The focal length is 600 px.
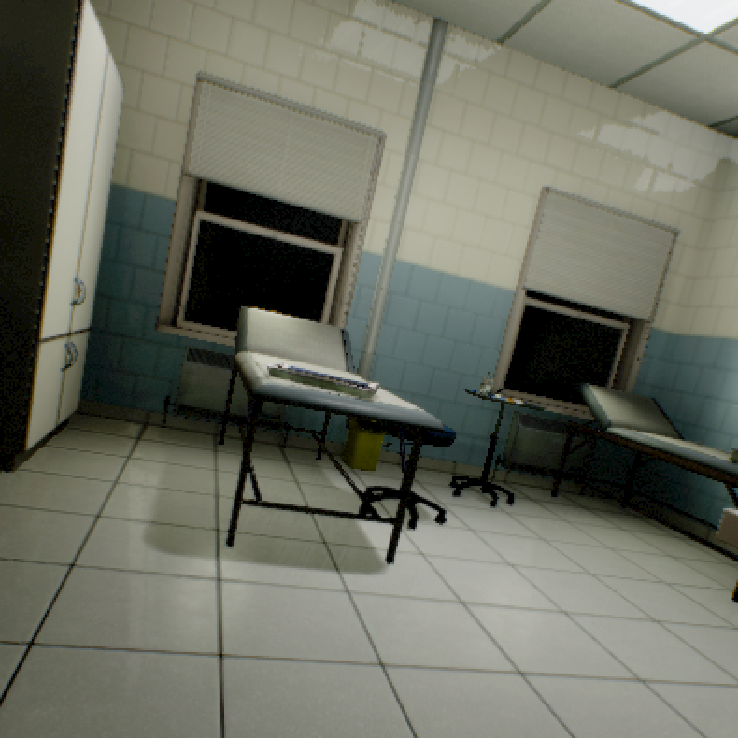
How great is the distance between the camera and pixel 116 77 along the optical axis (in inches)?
140

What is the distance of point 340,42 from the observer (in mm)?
4504

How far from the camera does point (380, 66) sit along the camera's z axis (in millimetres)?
4589

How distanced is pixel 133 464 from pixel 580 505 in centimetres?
354

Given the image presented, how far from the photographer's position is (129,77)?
4186 millimetres

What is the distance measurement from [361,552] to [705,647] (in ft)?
5.12

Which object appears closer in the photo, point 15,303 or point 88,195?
point 15,303

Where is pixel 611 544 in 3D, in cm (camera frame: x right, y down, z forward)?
(161, 119, 387)

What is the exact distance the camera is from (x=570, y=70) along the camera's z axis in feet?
16.0

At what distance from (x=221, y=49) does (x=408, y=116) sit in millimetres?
1371

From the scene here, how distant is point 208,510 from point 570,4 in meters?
3.83

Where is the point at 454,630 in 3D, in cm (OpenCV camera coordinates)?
(32, 98, 214)

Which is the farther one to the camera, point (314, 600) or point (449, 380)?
point (449, 380)

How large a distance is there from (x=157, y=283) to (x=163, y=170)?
2.47 ft

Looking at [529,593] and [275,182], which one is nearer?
[529,593]

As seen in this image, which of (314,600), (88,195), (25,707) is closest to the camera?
(25,707)

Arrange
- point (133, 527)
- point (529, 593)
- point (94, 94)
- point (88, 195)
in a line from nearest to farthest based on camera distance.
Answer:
point (133, 527) → point (529, 593) → point (94, 94) → point (88, 195)

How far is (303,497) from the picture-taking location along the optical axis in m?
3.41

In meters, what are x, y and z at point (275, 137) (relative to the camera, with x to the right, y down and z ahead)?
(-0.66, -1.59, 4.41)

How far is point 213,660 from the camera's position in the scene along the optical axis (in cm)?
163

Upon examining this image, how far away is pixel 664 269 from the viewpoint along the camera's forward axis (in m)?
5.35

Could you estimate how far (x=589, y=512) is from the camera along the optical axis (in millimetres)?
4710

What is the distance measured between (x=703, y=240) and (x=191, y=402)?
15.0ft
